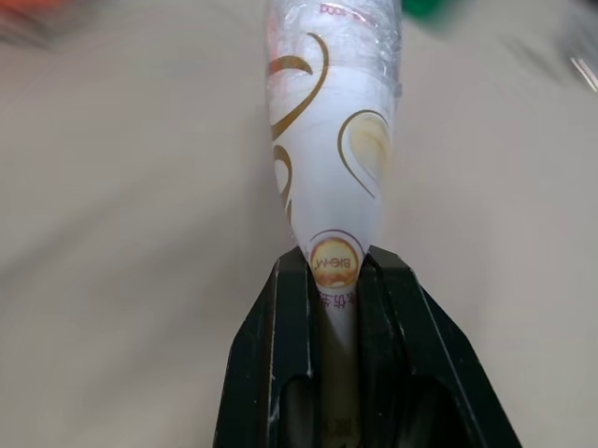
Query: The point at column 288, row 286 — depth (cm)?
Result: Maybe 6.9 cm.
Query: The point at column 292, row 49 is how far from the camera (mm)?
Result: I'd say 91 mm.
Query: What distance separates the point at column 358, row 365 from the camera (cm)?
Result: About 6.8 cm from the camera.
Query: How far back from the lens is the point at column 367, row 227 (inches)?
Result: The depth is 3.0 in.
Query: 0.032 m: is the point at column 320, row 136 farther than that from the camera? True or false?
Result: True
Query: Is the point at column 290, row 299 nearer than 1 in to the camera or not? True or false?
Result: False
